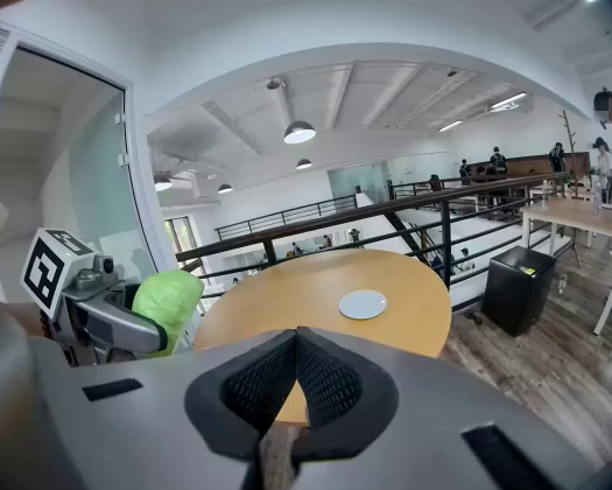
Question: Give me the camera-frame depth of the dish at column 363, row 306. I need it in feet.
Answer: 1.8 feet

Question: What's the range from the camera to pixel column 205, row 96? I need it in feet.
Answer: 3.4 feet

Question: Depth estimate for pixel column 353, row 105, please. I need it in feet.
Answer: 14.9 feet

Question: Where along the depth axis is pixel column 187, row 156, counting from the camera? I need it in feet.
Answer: 13.9 feet

